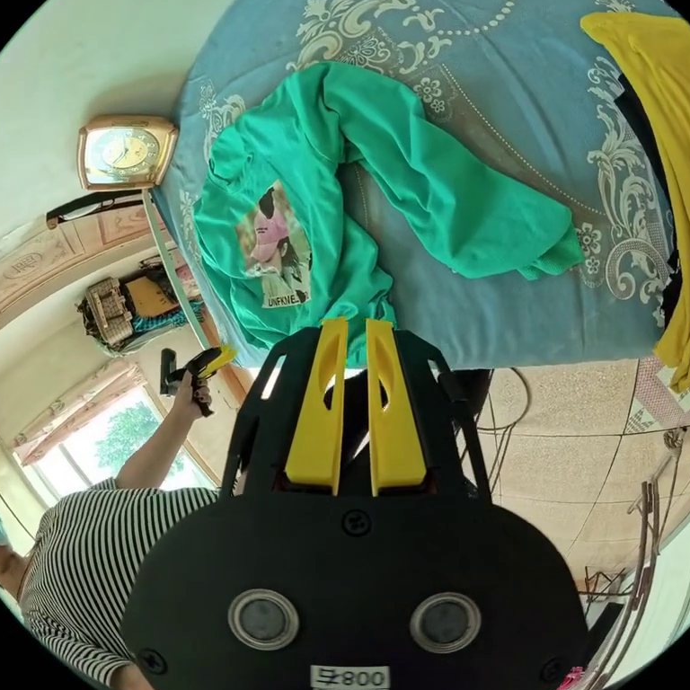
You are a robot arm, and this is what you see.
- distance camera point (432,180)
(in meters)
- About 0.24m.
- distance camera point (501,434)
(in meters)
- About 1.09m.
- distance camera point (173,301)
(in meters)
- About 2.26m.
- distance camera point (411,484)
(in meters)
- About 0.06m.
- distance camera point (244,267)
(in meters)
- About 0.64m.
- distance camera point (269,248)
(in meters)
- About 0.56m.
